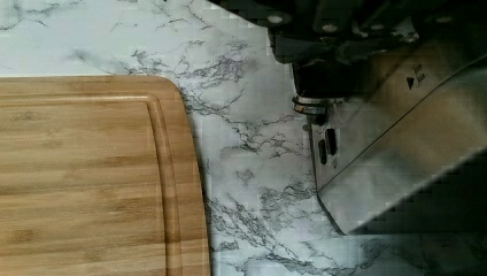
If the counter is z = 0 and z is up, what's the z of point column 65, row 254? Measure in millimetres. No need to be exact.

Approx. 19 millimetres.

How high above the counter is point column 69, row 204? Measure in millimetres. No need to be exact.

Approx. 19 millimetres.

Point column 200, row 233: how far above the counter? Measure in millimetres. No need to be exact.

Approx. 18 millimetres.

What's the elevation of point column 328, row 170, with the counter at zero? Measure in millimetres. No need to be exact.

Approx. 50 millimetres.

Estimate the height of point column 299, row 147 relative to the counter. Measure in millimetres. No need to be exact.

Approx. 0 millimetres.

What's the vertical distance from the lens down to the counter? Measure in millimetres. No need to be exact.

Approx. 248 millimetres.

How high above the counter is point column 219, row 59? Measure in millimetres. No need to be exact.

Approx. 0 millimetres.

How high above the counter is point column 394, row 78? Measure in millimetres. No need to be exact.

Approx. 134 millimetres.

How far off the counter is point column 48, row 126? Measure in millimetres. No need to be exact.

Approx. 19 millimetres.

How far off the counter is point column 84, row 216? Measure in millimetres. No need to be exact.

Approx. 18 millimetres.

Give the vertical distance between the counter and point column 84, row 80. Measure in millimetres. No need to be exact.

Approx. 19 millimetres.

